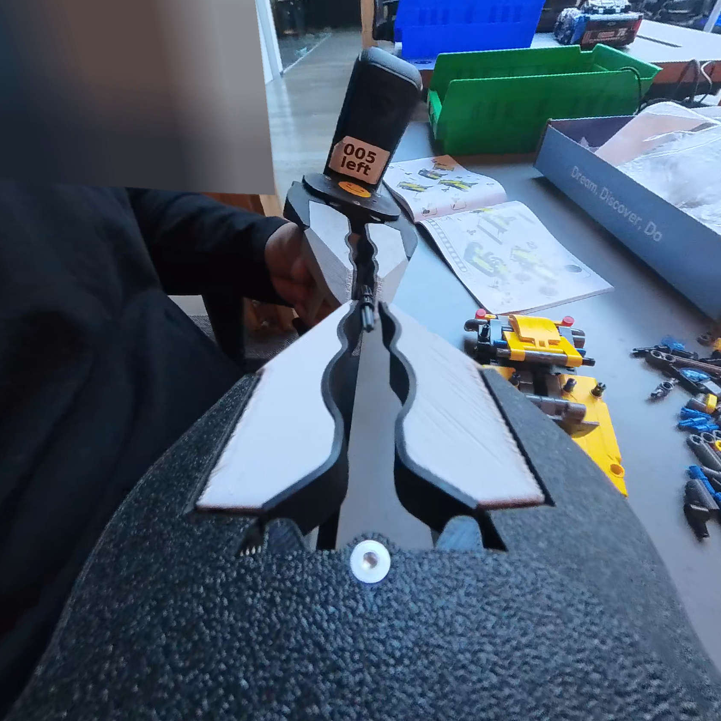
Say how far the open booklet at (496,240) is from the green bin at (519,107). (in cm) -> 27.0
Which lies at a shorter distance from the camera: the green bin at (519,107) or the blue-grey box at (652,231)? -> blue-grey box
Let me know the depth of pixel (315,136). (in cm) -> 273.3
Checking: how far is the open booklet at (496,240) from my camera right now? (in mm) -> 362
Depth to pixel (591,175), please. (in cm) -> 35.9
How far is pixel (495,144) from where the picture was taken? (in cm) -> 51.3
